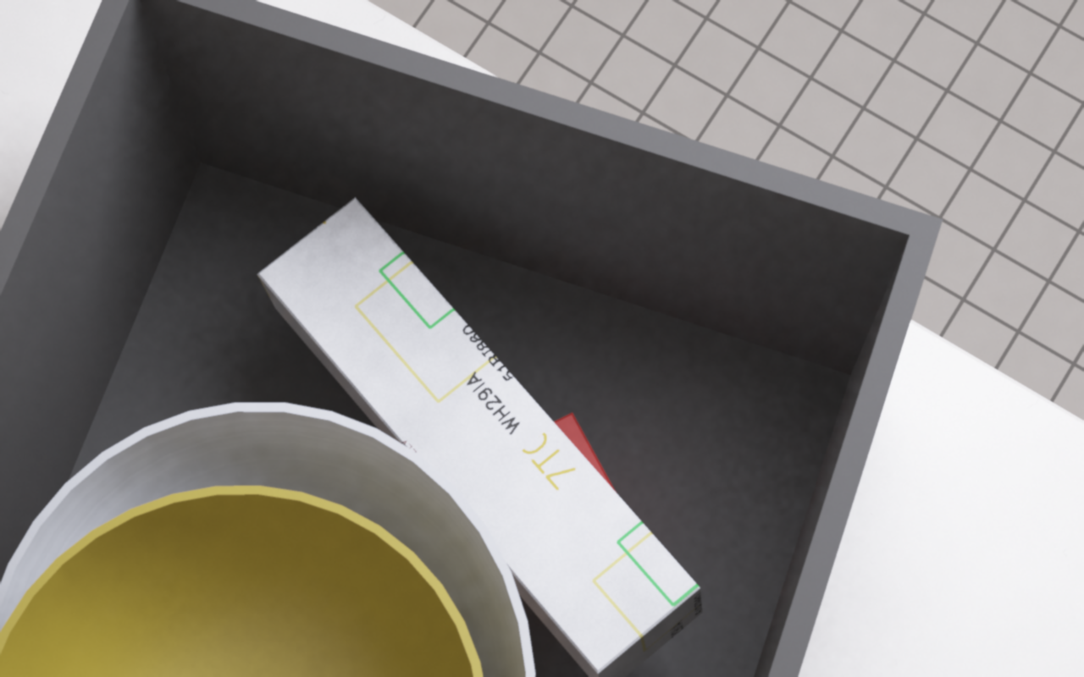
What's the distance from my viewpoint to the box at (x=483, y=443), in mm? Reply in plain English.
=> Roughly 878 millimetres.
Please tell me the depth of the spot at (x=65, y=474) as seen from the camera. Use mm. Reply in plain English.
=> 955 millimetres or so.
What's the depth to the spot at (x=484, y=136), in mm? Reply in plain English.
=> Approximately 863 millimetres.
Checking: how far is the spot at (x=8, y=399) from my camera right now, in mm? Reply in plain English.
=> 853 millimetres.
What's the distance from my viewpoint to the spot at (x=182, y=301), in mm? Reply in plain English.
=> That's 984 millimetres.
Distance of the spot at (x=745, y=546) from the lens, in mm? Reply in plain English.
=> Approximately 953 millimetres.
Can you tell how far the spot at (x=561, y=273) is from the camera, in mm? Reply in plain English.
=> 978 millimetres from the camera.
